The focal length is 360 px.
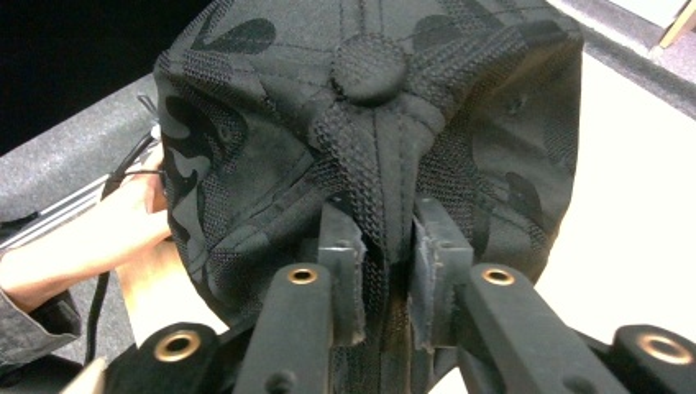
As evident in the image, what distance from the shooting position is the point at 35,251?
280 millimetres

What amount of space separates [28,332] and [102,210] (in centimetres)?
10.7

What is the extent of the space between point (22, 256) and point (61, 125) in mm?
1406

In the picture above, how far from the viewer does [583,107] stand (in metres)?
0.415

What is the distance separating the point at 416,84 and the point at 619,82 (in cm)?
47.1

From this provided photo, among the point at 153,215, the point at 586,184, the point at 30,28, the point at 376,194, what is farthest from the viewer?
the point at 30,28

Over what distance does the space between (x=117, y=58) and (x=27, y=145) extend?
540 mm

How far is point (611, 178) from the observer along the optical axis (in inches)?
14.51

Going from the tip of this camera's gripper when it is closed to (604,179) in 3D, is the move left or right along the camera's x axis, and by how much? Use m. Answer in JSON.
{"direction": "right", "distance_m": 0.259}

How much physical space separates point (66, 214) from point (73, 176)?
0.153 m

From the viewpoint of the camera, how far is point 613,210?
352mm

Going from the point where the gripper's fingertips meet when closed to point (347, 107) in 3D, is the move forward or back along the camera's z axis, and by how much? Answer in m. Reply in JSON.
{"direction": "back", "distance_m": 0.021}

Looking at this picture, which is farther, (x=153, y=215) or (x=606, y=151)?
(x=606, y=151)

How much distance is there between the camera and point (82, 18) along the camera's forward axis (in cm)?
98.9

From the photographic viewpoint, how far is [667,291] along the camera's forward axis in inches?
12.27

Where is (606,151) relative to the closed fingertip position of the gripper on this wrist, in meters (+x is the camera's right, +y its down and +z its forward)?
(0.273, -0.055, 0.272)

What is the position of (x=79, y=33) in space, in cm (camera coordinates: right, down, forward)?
(-77.1, -46.9, 101.9)

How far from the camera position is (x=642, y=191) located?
0.358 meters

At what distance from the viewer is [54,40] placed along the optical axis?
0.996m

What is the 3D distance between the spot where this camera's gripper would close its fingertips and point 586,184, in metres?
0.351

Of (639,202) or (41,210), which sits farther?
(41,210)

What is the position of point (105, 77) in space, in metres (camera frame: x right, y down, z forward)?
(-0.819, -0.402, 1.201)

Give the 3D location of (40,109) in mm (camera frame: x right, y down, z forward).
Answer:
(-991, -282, 1143)

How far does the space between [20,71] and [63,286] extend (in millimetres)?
1092

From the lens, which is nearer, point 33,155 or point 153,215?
point 153,215

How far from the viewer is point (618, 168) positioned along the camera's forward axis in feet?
1.224

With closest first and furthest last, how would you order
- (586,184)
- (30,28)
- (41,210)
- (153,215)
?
1. (153,215)
2. (586,184)
3. (30,28)
4. (41,210)
